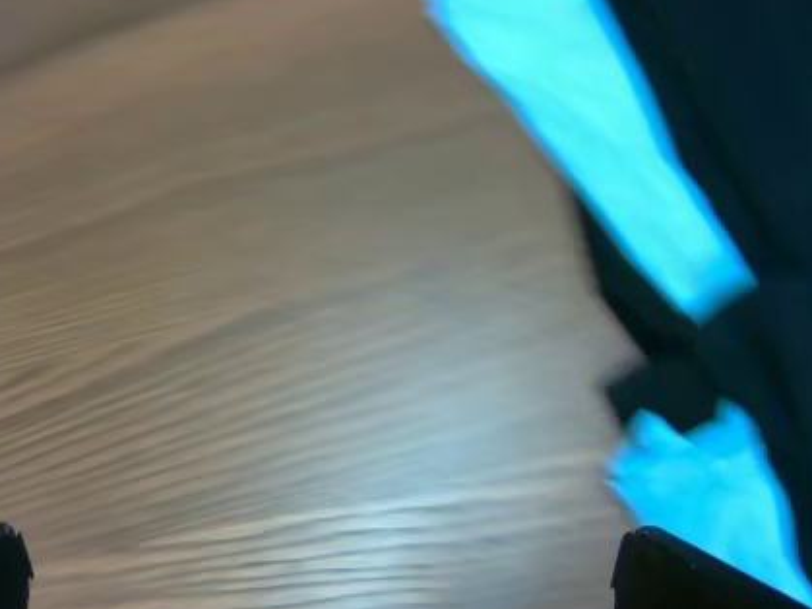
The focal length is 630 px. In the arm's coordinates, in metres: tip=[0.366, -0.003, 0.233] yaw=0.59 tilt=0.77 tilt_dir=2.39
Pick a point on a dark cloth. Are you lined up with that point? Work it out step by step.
Dark cloth: pixel (797, 68)
Where the gripper would land if it went straight down: (424, 544)
Gap right in the picture ≈ 0.203 m
Gap up in the picture ≈ 0.233 m
Picture right, in the arm's axes = (cos(yaw), sin(yaw)) = (cos(0.59), sin(0.59)) = (0.831, 0.556)
Picture up, in the arm's axes = (-sin(yaw), cos(yaw)) = (-0.556, 0.831)
Move = gap right × picture right + gap up × picture up = 0.203 × (0.831, 0.556) + 0.233 × (-0.556, 0.831) = (0.039, 0.306) m
Target = tip + move = (0.366, -0.003) + (0.039, 0.306) = (0.405, 0.303) m
Distance to move = √(0.039² + 0.306²) = 0.308 m
Lined up (within 0.02 m)? 0.308 ≥ 0.02, so no
